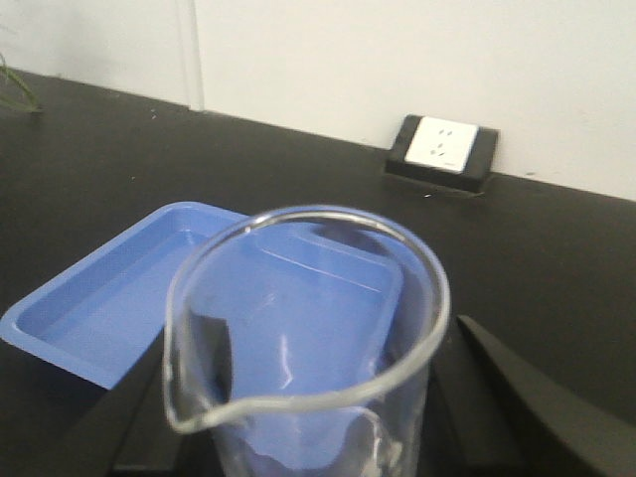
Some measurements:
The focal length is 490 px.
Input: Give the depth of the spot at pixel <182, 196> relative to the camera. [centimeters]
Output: 68.2 cm
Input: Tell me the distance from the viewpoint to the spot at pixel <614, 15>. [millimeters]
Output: 619 mm
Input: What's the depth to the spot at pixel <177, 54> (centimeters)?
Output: 96.0 cm
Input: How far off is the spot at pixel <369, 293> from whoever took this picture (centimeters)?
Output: 44.1 cm
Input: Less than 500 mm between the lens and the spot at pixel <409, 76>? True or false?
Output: false
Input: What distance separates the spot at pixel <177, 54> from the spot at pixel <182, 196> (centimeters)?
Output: 41.2 cm
